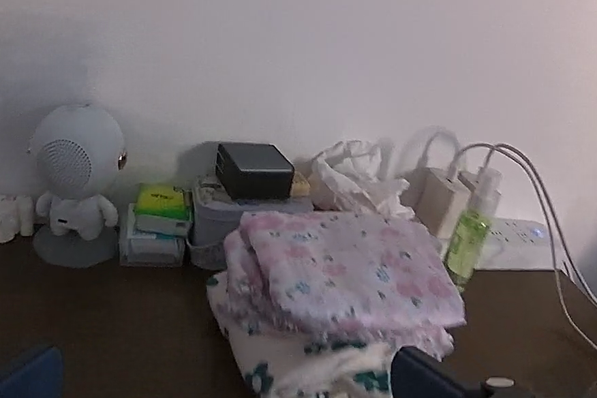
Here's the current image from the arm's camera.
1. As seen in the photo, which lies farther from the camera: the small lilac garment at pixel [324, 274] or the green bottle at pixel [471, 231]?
green bottle
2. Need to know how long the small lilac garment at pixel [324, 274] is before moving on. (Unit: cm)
16.1
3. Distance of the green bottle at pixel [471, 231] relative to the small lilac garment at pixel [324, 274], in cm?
21.5
